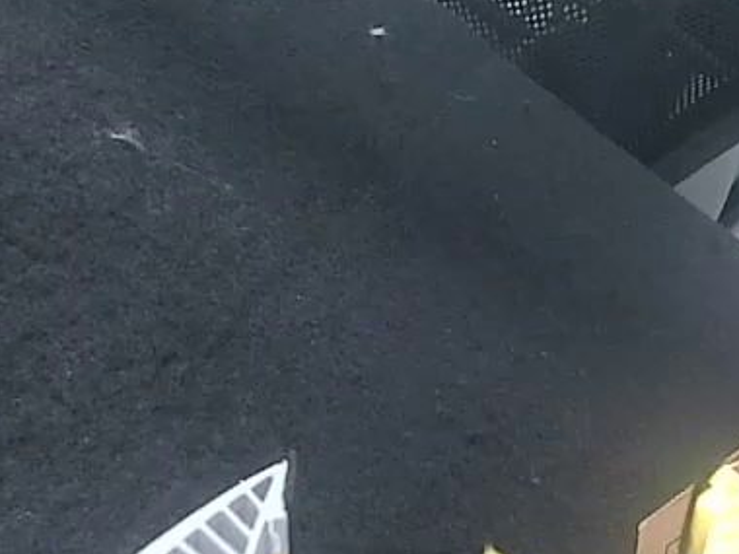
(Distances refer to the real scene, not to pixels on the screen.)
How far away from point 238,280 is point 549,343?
0.375 ft

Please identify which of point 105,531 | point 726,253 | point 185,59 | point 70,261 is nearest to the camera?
point 105,531

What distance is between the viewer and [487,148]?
369mm

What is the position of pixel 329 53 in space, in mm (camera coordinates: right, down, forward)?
(-16, -88, 360)

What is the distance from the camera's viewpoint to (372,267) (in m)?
0.292

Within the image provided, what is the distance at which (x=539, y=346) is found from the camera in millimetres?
305

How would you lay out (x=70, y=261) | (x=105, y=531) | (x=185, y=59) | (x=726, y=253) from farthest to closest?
(x=726, y=253), (x=185, y=59), (x=70, y=261), (x=105, y=531)

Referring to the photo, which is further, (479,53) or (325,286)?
(479,53)

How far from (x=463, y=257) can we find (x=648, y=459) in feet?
0.310

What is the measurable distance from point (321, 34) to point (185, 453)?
0.675 feet

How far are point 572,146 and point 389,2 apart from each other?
0.104 m

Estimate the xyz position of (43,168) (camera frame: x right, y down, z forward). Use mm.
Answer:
(-92, -30, 256)

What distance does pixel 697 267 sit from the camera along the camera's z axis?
1.270 feet

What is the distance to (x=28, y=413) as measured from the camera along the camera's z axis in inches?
8.18

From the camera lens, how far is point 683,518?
0.257m

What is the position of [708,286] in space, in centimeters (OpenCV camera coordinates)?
(14.8, 0.4, 38.2)

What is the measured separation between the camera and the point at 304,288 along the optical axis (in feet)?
0.894

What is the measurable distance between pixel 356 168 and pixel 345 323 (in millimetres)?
73

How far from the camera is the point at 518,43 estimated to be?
1.728ft

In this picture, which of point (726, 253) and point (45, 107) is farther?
point (726, 253)

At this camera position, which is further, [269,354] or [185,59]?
[185,59]

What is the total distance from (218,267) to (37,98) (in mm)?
74

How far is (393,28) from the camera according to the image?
0.395 m
